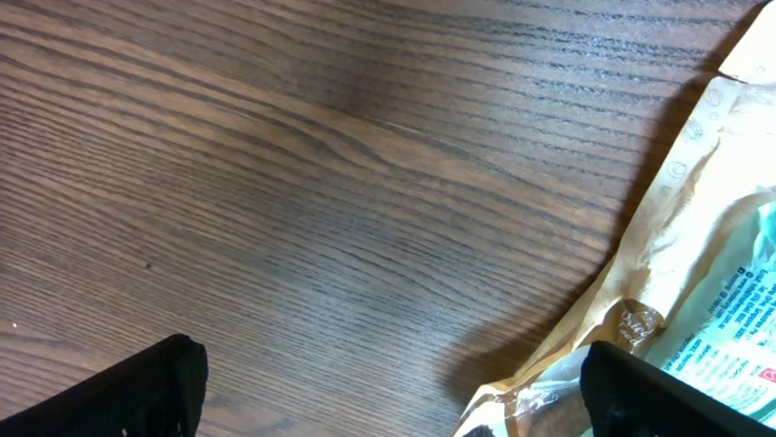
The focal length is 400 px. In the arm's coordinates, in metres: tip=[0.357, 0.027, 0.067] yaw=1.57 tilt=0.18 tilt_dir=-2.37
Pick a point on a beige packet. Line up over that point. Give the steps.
Beige packet: at (715, 180)
Where the gripper would land: (410, 244)
Offset right in the image ~ 0.100 m
Offset up in the image ~ 0.035 m
Image right, in the arm's axes = (cos(yaw), sin(yaw)) = (cos(1.57), sin(1.57)) = (0.001, 1.000)
Image up, in the arm's axes = (-sin(yaw), cos(yaw)) = (-1.000, 0.001)
Move = offset right * image right + offset up * image up = 0.100 * (0.001, 1.000) + 0.035 * (-1.000, 0.001) = (-0.035, 0.100) m
Target = tip + move = (0.357, 0.027) + (-0.035, 0.100) = (0.322, 0.127) m
Length of the move = sqrt((-0.035)**2 + 0.100**2) = 0.106 m
Already lined up (within 0.02 m)? 0.106 >= 0.02, so no
